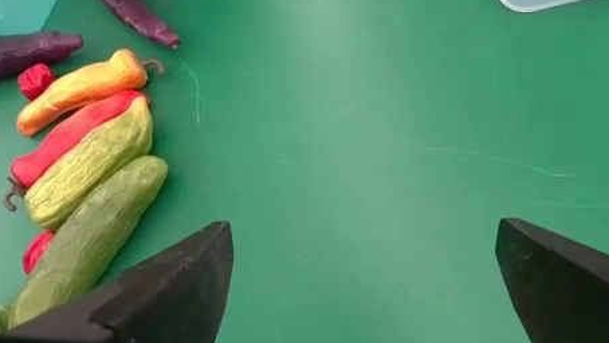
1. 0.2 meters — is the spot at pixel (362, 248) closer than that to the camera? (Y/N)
N.
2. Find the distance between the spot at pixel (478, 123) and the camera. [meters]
0.368 meters.
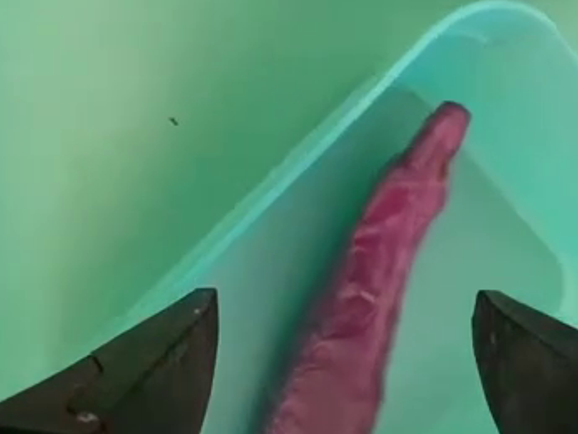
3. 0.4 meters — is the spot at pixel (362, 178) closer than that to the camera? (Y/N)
Y.
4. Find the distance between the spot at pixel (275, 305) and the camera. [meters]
0.186 meters.
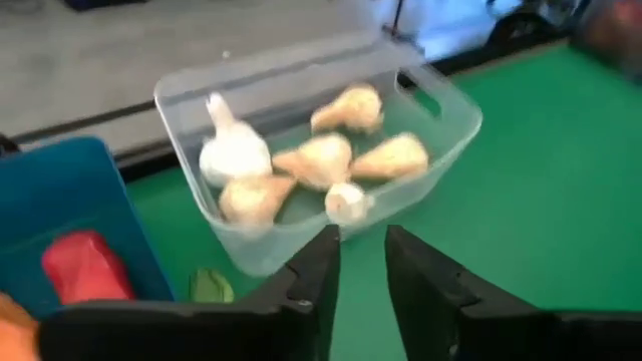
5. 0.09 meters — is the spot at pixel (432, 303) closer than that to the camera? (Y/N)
Y.
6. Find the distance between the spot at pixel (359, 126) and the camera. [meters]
0.304 meters.
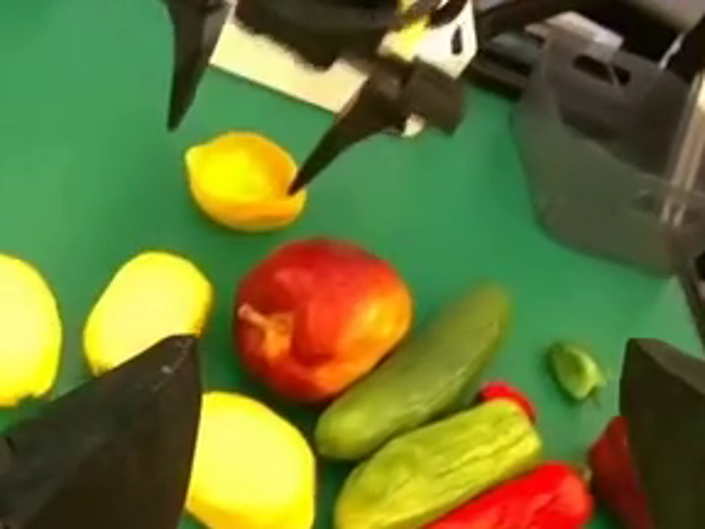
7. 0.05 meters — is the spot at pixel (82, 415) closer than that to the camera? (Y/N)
N.
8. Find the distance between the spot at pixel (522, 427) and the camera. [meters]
0.370 meters.
